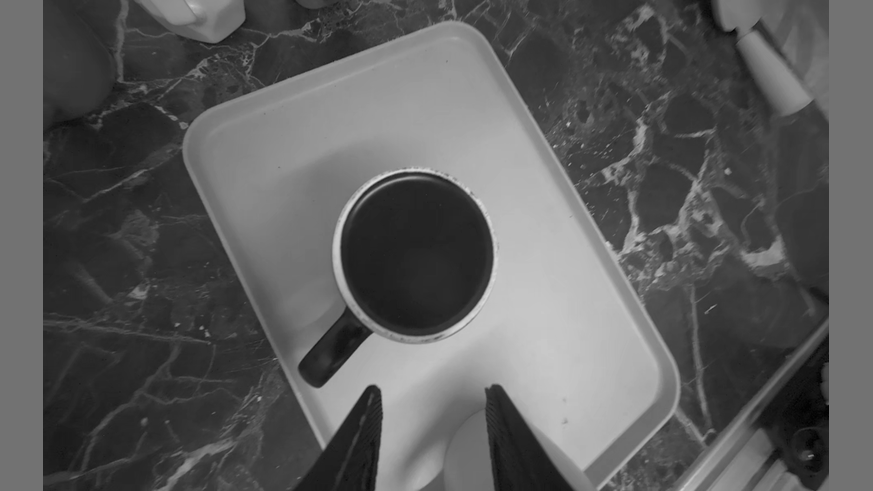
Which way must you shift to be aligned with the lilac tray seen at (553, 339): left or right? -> Right.
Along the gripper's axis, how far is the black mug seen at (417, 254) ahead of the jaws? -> 5.6 centimetres.
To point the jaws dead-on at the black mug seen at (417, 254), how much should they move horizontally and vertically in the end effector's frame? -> 0.7 centimetres left, 2.4 centimetres up.
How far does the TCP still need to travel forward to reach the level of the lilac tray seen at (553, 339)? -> 11.5 centimetres.
